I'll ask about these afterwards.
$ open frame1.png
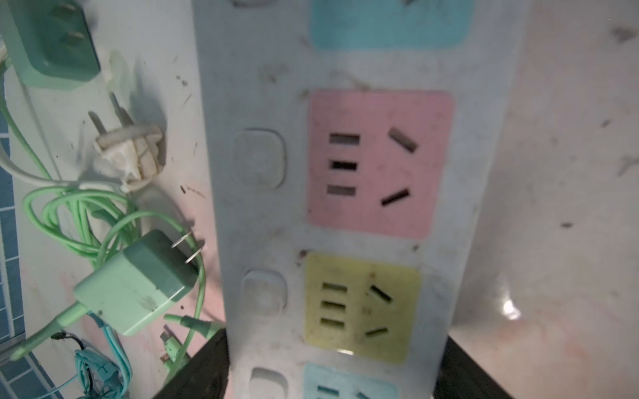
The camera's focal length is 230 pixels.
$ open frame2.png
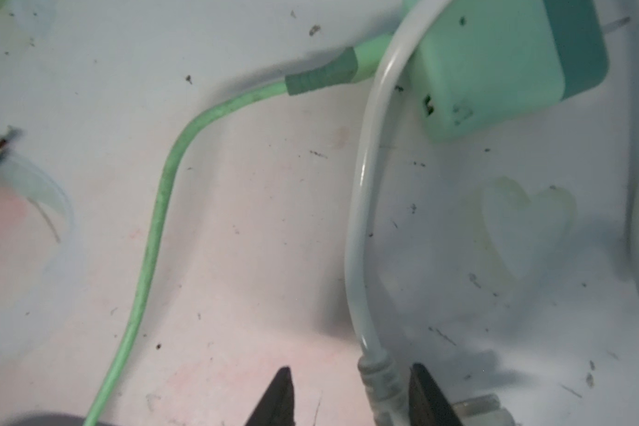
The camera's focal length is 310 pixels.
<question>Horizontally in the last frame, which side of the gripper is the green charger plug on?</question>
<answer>Right</answer>
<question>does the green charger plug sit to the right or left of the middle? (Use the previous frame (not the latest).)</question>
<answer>Left</answer>
